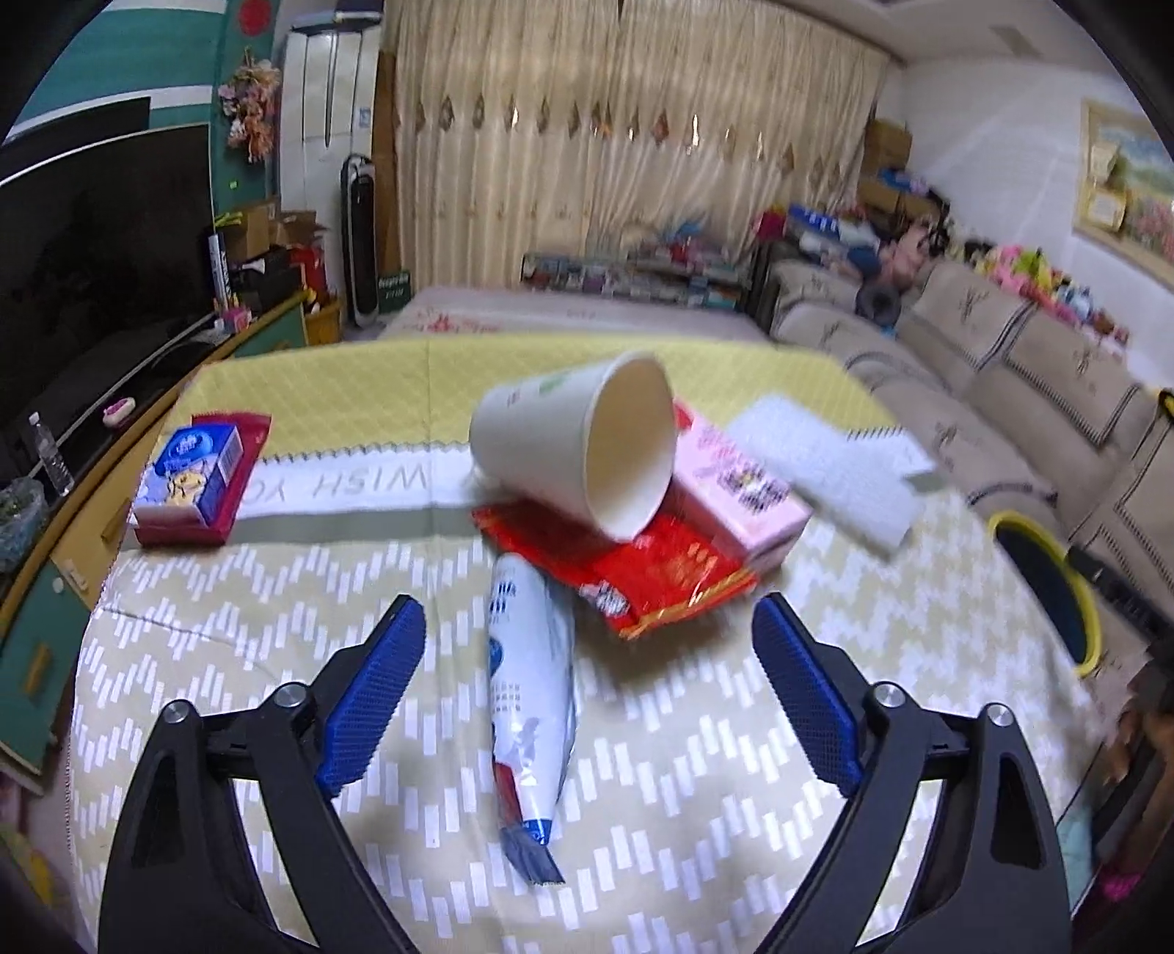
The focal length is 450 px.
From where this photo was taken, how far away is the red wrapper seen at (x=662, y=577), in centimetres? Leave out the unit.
16.4

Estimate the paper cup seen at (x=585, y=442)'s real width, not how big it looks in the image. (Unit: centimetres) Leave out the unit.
8.2

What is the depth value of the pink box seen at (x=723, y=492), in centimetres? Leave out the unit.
19.2

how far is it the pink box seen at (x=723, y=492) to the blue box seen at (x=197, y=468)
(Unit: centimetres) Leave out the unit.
26.9

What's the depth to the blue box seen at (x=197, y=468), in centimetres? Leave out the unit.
17.6

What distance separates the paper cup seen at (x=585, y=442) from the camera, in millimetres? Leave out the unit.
157

